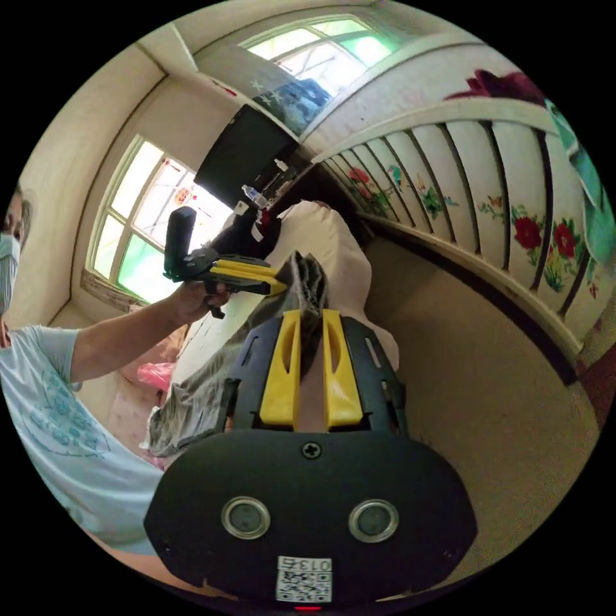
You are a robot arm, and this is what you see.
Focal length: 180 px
Operator: Along the optical axis, what's the offset from the spot at pixel (436, 398) to the spot at pixel (230, 167)?
A: 8.6 in
B: 18.1 in
C: 37.8 in
D: 4.1 in
Robot: B: 18.1 in
Operator: What depth would a depth sensor at the camera report for the spot at pixel (210, 256)?
A: 16.0 in
B: 9.3 in
Robot: B: 9.3 in
Operator: between the spot at pixel (252, 161) and the spot at pixel (235, 244) which is further from camera
A: the spot at pixel (252, 161)
B: the spot at pixel (235, 244)
Robot: A: the spot at pixel (252, 161)
Operator: Please identify which of the spot at pixel (302, 245) and the spot at pixel (206, 186) is nearest the camera.
A: the spot at pixel (302, 245)
B: the spot at pixel (206, 186)
Robot: A: the spot at pixel (302, 245)
Operator: what's the real distance the spot at pixel (210, 256) to the spot at pixel (436, 398)
A: 37.0 in
B: 115.5 in
C: 204.2 in
D: 65.4 in
Robot: A: 37.0 in
Operator: Straight-line distance, the spot at pixel (302, 245) to the spot at pixel (235, 244)?
A: 16.4 in
B: 11.3 in
Robot: B: 11.3 in
Operator: How far is the spot at pixel (206, 186) to the spot at pixel (252, 161)?
A: 11.2 in
B: 18.7 in
Robot: B: 18.7 in
